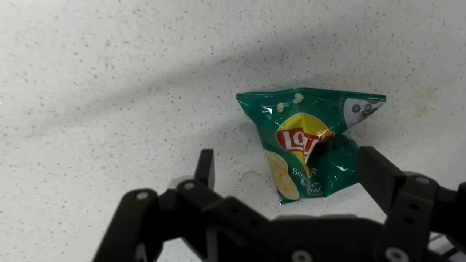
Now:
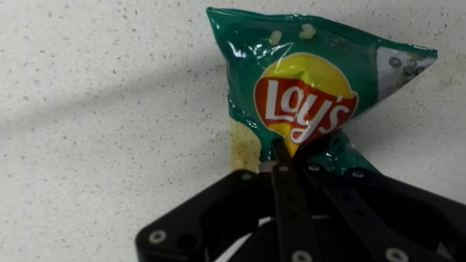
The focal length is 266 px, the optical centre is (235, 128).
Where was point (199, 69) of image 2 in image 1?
[227, 129]
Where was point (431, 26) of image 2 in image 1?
[401, 71]
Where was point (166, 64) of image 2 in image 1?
[203, 129]
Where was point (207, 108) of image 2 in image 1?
[234, 156]
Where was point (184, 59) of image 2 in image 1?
[216, 124]
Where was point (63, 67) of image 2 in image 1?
[129, 142]
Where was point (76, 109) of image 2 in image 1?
[139, 170]
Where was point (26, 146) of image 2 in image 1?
[102, 202]
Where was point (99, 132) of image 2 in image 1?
[155, 185]
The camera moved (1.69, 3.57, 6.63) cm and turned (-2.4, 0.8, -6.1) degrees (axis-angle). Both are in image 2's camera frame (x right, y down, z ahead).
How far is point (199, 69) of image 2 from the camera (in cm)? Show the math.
Same point in image 1: (227, 129)
Lens distortion: small
Without the rotation = (227, 129) rotated by (2.4, -0.8, 6.1) degrees = (224, 117)
Shift in y = 117 - 69 = 48 px
Pixels from centre = 117 - 128 = -11 px
Depth = (focal length · move down - pixels from centre · move ahead) / shift = (266 · 3.57 - (-11) · 6.63) / 48 = (949.62 - (-72.93)) / 48 = 1022.55 / 48 = 21.3 cm
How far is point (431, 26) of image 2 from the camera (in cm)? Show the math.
Same point in image 1: (401, 71)
Lens distortion: small
Without the rotation = (401, 71) rotated by (2.4, -0.8, 6.1) degrees = (403, 78)
Shift in y = 78 - 26 = 52 px
Pixels from centre = 78 - 128 = -50 px
Depth = (focal length · move down - pixels from centre · move ahead) / shift = (266 · 3.57 - (-50) · 6.63) / 52 = (949.62 - (-331.5)) / 52 = 1281.12 / 52 = 24.6 cm
